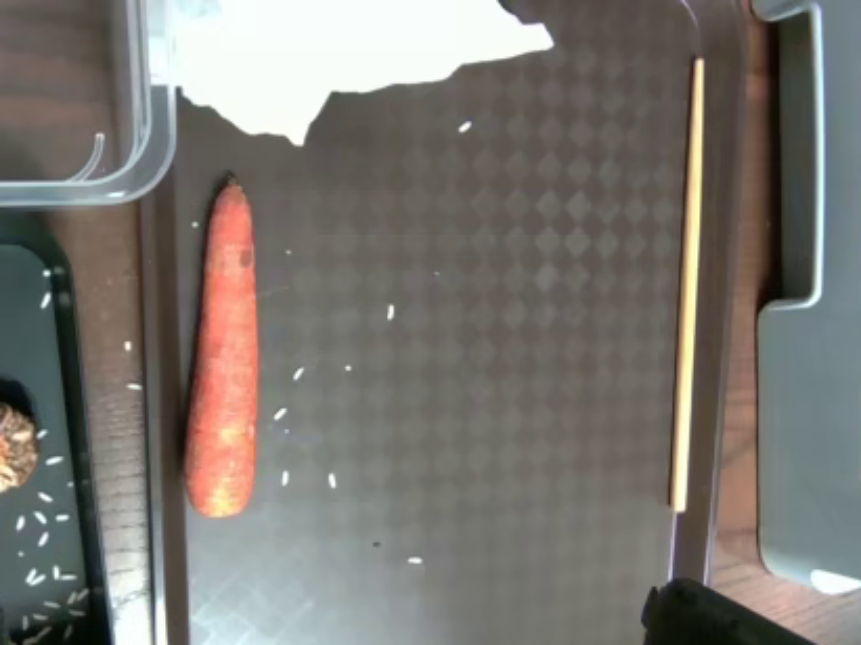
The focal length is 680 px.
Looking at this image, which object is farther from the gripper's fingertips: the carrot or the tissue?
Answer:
The tissue.
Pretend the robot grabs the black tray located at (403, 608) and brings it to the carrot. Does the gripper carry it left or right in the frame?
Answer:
Left.
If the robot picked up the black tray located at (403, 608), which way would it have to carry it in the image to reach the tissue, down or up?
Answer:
Up.
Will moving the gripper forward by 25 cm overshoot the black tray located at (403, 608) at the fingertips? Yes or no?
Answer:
Yes.
